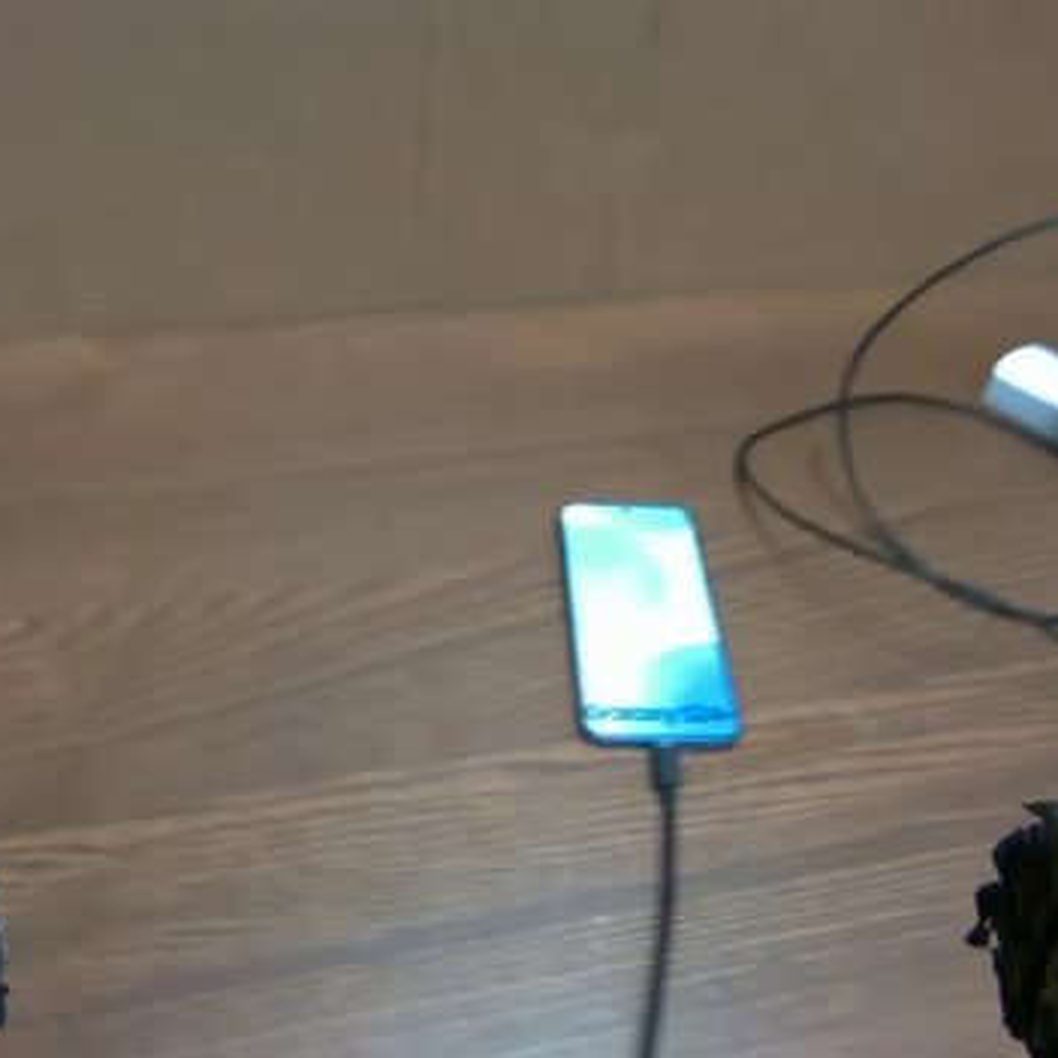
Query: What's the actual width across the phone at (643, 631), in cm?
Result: 7.7 cm wide.
